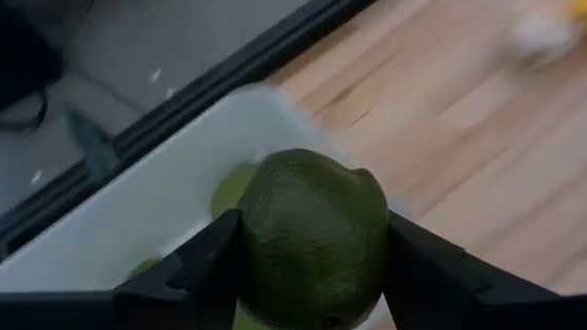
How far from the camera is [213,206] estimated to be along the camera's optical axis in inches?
7.93

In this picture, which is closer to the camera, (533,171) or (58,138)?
(533,171)

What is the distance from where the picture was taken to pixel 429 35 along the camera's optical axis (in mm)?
295

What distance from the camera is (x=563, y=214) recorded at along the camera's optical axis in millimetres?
205

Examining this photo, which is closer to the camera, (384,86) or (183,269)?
(183,269)

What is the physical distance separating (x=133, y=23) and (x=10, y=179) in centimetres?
100.5

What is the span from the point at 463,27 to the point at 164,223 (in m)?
0.285

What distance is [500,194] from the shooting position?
21.8 cm

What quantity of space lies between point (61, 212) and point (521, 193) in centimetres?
34.3

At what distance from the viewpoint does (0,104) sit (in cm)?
161.8

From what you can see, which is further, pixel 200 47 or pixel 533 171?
pixel 200 47

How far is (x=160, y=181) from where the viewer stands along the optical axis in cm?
19.4

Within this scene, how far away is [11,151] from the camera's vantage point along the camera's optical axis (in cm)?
155.2

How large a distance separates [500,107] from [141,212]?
25.5cm

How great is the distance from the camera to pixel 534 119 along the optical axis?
238mm

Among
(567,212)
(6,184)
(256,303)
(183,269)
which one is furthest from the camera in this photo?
(6,184)

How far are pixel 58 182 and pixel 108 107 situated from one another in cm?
146.3

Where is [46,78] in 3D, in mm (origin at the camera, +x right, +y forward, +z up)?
(-1292, 1700, 452)

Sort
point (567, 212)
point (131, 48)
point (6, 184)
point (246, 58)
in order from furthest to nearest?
point (131, 48) > point (6, 184) > point (246, 58) > point (567, 212)

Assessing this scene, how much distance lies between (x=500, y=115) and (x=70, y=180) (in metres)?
0.341

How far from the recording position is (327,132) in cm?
26.8

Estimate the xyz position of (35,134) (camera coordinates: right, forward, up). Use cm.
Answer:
(-124.7, 157.1, 14.6)

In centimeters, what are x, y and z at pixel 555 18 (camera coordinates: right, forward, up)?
(17.8, 23.5, 10.0)
